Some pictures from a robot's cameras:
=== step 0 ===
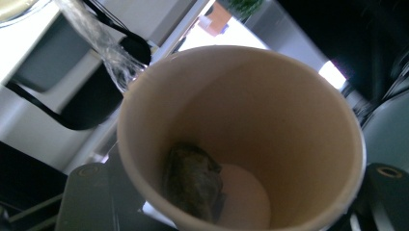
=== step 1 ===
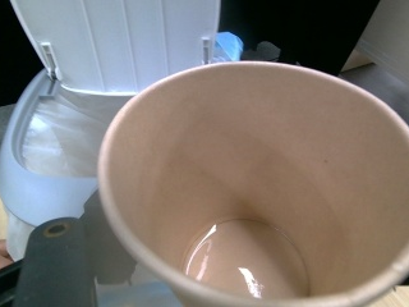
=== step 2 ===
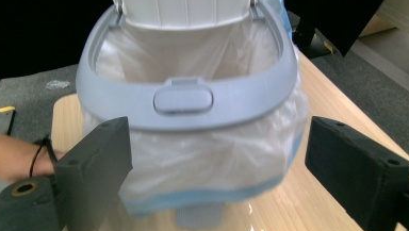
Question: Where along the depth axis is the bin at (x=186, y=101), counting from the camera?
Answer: around 16.0 centimetres

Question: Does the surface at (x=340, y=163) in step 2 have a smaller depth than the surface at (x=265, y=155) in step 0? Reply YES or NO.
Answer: YES

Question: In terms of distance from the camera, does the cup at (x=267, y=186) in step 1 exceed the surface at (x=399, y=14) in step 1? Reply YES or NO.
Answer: NO

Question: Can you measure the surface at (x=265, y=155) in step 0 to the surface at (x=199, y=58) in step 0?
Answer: around 8.2 centimetres

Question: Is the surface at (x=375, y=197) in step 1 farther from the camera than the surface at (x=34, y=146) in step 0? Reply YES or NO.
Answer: NO

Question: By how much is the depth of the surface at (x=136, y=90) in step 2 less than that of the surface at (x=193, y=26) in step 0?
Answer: 130.1 centimetres

